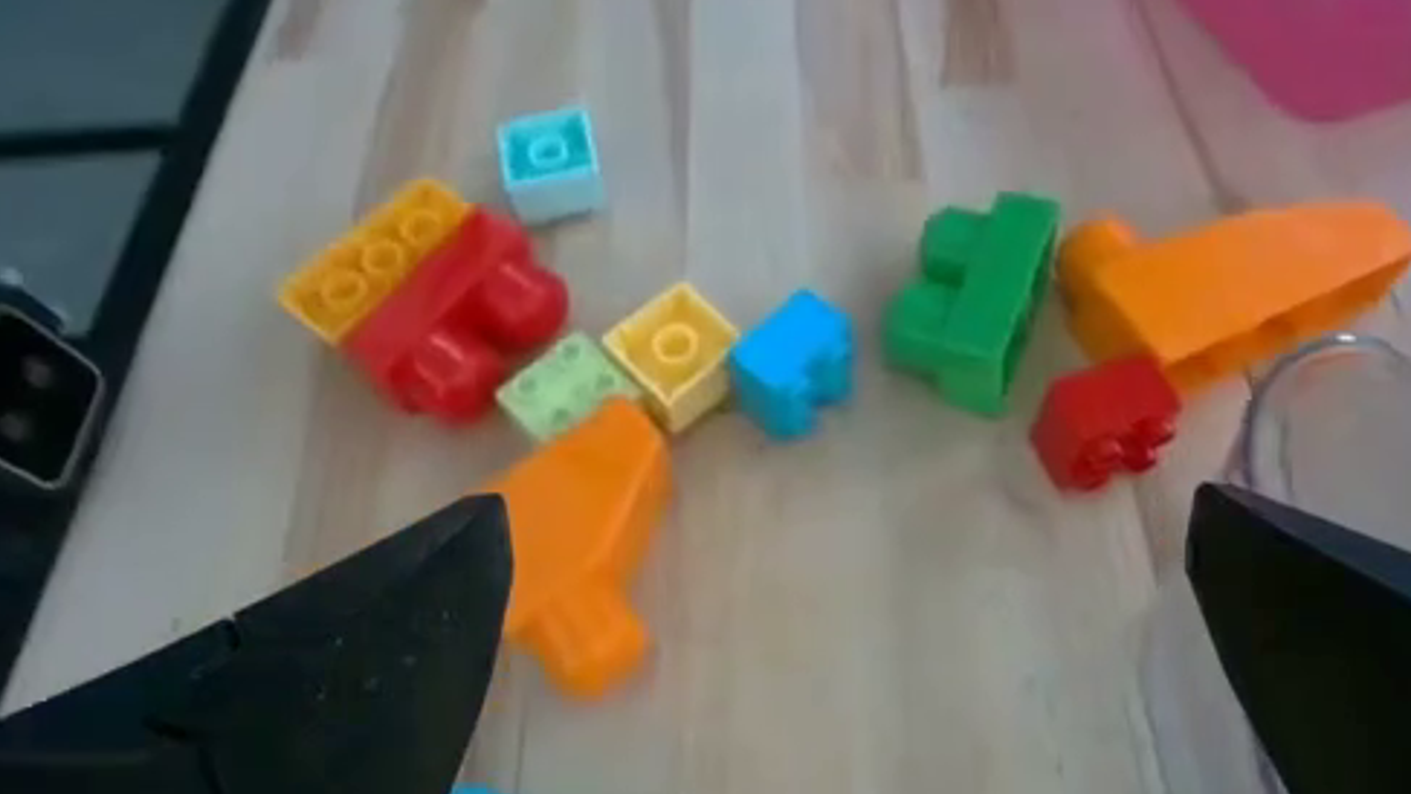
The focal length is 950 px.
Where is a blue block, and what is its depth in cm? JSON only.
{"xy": [789, 363], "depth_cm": 26.5}
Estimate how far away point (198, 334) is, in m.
0.318
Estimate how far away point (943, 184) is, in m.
0.341
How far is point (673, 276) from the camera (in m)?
0.322
